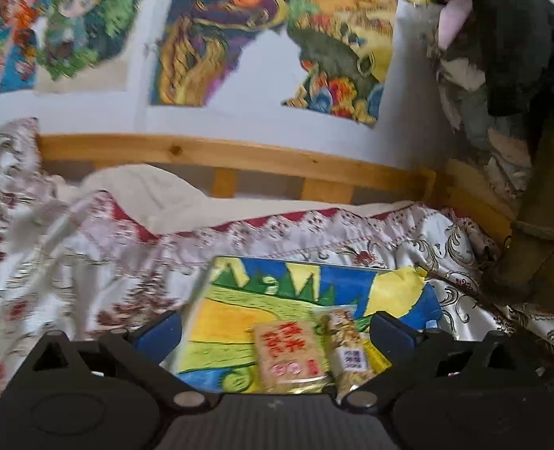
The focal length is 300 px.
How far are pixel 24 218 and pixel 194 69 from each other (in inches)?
17.31

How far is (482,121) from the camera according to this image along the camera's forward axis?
17.86 inches

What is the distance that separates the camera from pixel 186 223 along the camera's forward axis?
1.727 ft

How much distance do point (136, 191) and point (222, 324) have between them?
308mm

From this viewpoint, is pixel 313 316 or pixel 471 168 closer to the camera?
pixel 313 316

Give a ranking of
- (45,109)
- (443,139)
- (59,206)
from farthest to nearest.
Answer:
1. (443,139)
2. (45,109)
3. (59,206)

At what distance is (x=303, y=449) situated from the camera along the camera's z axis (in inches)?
1.67

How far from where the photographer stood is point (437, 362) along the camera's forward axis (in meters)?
0.07

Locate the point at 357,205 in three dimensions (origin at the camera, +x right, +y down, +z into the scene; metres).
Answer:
(0.172, -0.043, 0.619)

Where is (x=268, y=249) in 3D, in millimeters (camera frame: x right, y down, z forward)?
(-15, 43, 523)

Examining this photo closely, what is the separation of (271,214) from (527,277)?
464mm

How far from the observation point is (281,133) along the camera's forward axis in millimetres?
641

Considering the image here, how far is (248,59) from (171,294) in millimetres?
493

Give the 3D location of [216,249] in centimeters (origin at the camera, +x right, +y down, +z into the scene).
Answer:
(-10.4, 4.2, 49.7)

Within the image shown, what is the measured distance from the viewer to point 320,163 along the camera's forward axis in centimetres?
61.7

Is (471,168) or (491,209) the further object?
(471,168)

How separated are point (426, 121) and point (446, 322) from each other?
1.805 feet

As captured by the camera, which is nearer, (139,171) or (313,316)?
(313,316)

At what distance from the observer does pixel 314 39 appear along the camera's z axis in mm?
562

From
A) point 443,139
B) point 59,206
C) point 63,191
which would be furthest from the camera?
point 443,139

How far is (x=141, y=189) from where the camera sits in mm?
522

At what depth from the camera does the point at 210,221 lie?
0.53 metres

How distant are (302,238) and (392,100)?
42.6 cm
